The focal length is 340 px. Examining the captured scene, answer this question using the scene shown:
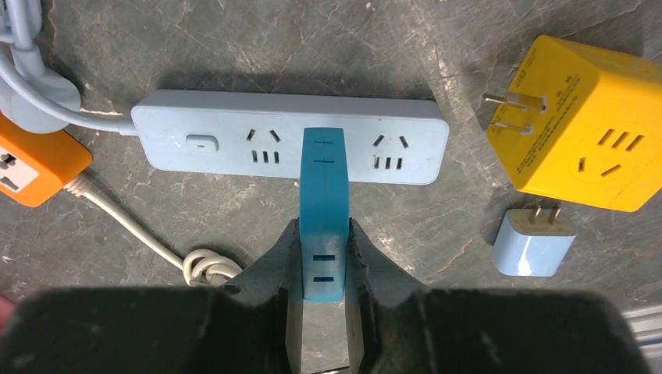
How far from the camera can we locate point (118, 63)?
7.64 inches

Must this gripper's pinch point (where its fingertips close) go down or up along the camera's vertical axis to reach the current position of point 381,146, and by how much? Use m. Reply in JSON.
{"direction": "up", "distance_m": 0.040}

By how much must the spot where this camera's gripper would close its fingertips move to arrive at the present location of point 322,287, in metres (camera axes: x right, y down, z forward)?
(-0.001, 0.020, -0.027)

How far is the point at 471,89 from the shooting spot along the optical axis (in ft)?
0.620

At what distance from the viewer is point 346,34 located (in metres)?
0.175

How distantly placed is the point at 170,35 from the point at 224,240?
0.163 meters

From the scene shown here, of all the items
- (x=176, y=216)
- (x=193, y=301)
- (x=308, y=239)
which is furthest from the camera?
(x=176, y=216)

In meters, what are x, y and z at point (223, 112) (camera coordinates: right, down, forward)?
(-0.056, -0.040, 0.178)

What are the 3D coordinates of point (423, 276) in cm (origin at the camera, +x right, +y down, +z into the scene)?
(8.3, 7.8, 29.5)

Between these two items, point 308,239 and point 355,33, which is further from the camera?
point 355,33

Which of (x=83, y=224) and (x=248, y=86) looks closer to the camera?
(x=248, y=86)

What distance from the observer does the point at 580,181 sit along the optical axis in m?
0.151

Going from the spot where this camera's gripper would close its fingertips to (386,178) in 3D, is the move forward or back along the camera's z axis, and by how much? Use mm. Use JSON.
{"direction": "forward", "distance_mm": 49}

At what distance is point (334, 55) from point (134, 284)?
0.994 ft

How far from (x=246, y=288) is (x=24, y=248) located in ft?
1.187

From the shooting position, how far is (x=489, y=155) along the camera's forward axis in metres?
0.214

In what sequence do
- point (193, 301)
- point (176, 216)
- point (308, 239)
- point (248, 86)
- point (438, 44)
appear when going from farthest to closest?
point (176, 216), point (248, 86), point (438, 44), point (308, 239), point (193, 301)

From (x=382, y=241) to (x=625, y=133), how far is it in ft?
0.554

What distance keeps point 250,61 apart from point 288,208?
11.1cm

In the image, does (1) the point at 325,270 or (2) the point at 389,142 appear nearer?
(1) the point at 325,270

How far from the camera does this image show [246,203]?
10.10 inches

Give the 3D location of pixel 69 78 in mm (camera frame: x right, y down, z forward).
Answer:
(-157, -66, 202)

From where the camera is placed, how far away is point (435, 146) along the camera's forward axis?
0.182m

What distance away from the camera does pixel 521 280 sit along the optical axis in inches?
11.37

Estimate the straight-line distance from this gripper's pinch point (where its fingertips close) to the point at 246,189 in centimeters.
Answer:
11.6

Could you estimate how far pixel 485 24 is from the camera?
167 mm

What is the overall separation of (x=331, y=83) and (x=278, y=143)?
4.6 centimetres
